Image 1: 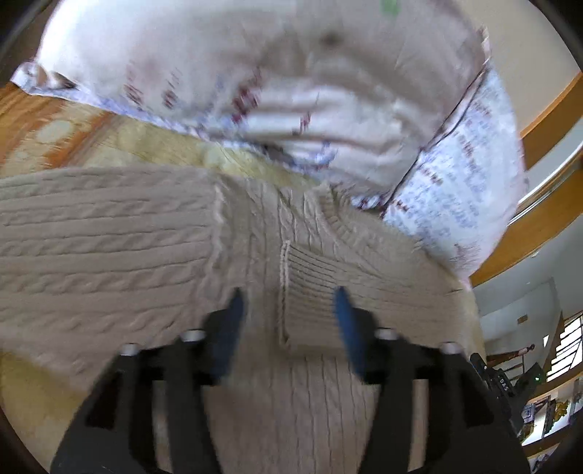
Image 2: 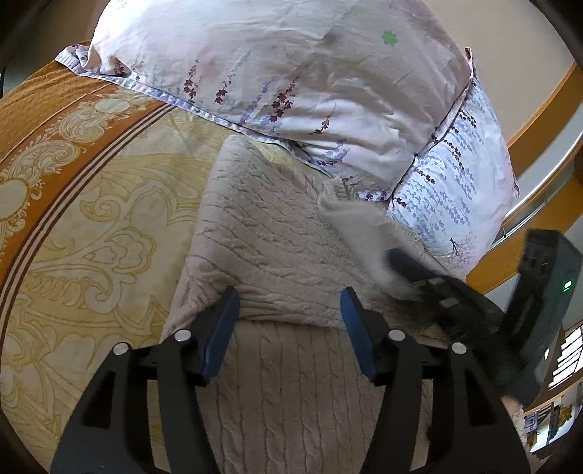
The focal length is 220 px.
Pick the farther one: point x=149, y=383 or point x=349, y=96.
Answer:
point x=349, y=96
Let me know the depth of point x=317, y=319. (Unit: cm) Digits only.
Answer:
14.8
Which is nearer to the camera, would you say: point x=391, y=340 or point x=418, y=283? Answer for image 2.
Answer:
point x=391, y=340
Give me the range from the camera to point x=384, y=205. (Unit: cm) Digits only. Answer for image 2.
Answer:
34.4
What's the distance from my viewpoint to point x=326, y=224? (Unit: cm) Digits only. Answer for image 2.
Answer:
21.0
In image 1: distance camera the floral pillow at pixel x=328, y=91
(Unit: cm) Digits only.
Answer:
16.8
